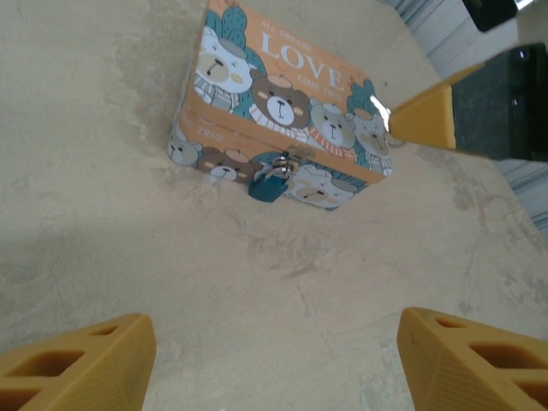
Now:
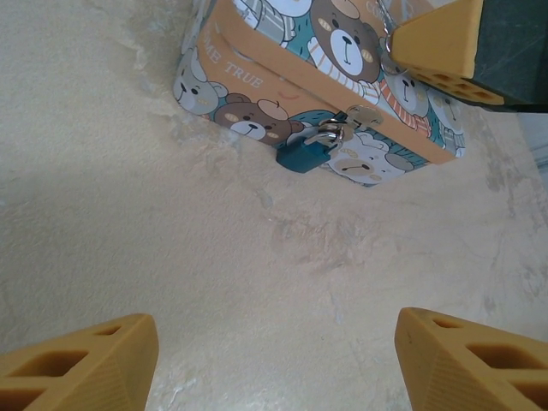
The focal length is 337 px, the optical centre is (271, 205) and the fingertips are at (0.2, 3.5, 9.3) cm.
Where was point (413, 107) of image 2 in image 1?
[339, 142]
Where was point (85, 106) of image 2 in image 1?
[106, 166]
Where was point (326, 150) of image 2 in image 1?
[284, 182]
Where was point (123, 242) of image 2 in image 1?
[134, 254]
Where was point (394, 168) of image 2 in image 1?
[343, 191]
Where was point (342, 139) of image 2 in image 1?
[291, 171]
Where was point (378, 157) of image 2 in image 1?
[326, 184]
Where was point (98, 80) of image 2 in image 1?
[114, 148]
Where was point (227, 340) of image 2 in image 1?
[213, 325]
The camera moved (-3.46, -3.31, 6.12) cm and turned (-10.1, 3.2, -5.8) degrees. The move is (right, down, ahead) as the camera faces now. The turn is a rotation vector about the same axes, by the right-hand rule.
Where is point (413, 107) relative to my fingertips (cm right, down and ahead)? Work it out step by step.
In image 1: (339, 142)
Lens distortion: small
Corrected for the turn = (339, 142) rotated by (10.1, -3.2, 5.8) degrees = (332, 86)
Parallax in x = 332 - 413 = -81 px
Pixels from centre = 332 - 271 = 61 px
Depth = (focal length * move right - pixels from centre * move ahead) / parallax = (337 * (-3.46) - 61 * 6.12) / (-81) = (-1166.02 - 373.32) / (-81) = -1539.34 / (-81) = 19.0 cm
Right of the camera = (x - centre x) * depth / focal length = (413 - 271) * 19.0 / 337 = 8.0 cm
Down from the camera = (y - centre y) * depth / focal length = (107 - 205) * 19.0 / 337 = -5.5 cm
From the fingertips = (right, down, depth) - fingertips = (8.0, -5.5, 19.0) - (0.2, 3.5, 9.3) = (7.8, -9.0, 9.7) cm
Would closing now pinch that exact spot? no
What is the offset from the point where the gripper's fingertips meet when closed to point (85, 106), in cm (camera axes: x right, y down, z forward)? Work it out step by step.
In image 1: (106, 166)
Lens distortion: small
Corrected for the turn = (106, 166) rotated by (10.1, -3.2, 5.8) degrees = (83, 83)
Parallax in y = 83 - 106 = -23 px
Pixels from centre = 83 - 205 = -122 px
Depth = (focal length * move down - pixels from centre * move ahead) / parallax = (337 * (-3.31) - (-122) * 6.12) / (-23) = (-1115.47 - (-746.64)) / (-23) = -368.83 / (-23) = 16.0 cm
Right of the camera ~ -9.0 cm
Down from the camera ~ -4.7 cm
From the fingertips = (right, down, depth) - fingertips = (-9.0, -4.7, 16.0) - (0.2, 3.5, 9.3) = (-9.2, -8.2, 6.7) cm
Would closing now pinch that exact spot? no
